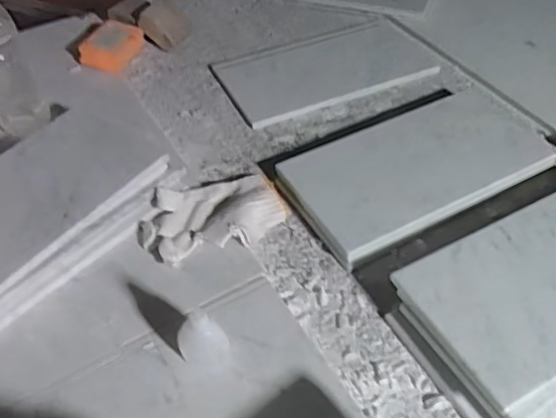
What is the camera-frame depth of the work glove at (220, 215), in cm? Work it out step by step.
Edge pixels: (136, 232), (286, 211)
True span parallel to the image plane ~ 17.1 cm
Span in pixels = sqrt((286 - 136)**2 + (232 - 211)**2) = 151 px
Focal length ~ 560 px
Depth = focal length * true span / span in pixels = 560 * 17.1 / 151 = 63.4 cm
